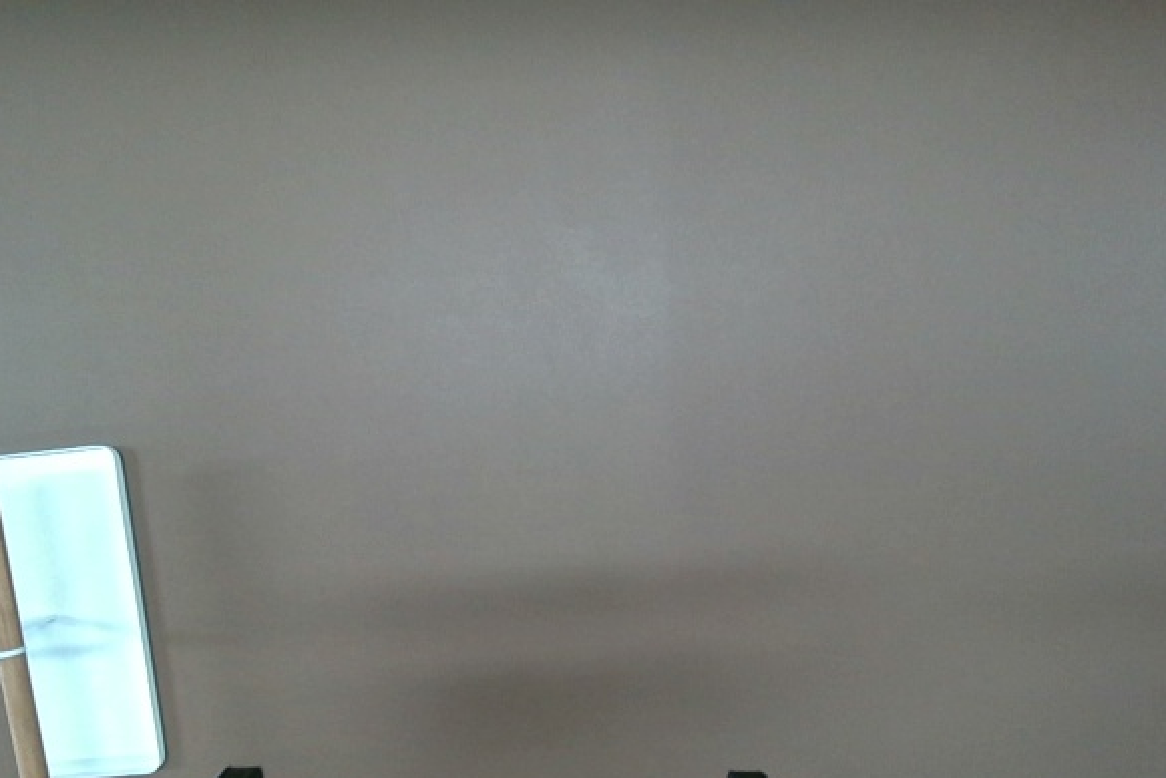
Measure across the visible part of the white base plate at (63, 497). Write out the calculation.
Actual size ≈ 24.0 cm
Edge pixels: (54, 450), (108, 776)
Size in the image = √((108 - 54)² + (776 - 450)²) = 330 px
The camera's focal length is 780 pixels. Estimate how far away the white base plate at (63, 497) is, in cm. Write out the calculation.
Distance from the camera = focal length × actual size / size in the image = 780 × 24.0 / 330 = 56.7 cm
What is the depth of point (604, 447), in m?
0.54
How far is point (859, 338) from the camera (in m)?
0.53
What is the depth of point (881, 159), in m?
0.52
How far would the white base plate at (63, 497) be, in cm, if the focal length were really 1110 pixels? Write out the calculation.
Distance from the camera = focal length × actual size / size in the image = 1110 × 24.0 / 330 = 80.7 cm
